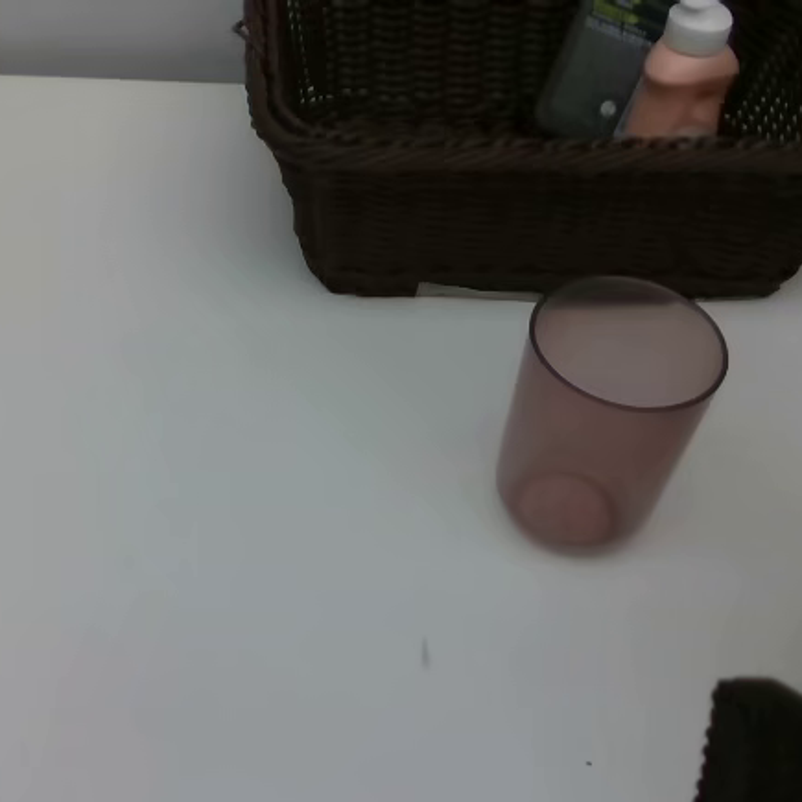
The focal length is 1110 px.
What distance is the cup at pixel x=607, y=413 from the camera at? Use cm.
37.7 centimetres, roughly.

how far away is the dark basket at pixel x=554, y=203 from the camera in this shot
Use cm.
48.2 centimetres from the camera.

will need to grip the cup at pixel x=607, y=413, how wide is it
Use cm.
I'd put it at 6.4 centimetres.

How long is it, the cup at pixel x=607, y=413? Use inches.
It's about 4.2 inches long.

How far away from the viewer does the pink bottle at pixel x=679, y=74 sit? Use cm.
The depth is 49.3 centimetres.

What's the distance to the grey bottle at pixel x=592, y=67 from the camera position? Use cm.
Roughly 55.9 centimetres from the viewpoint.

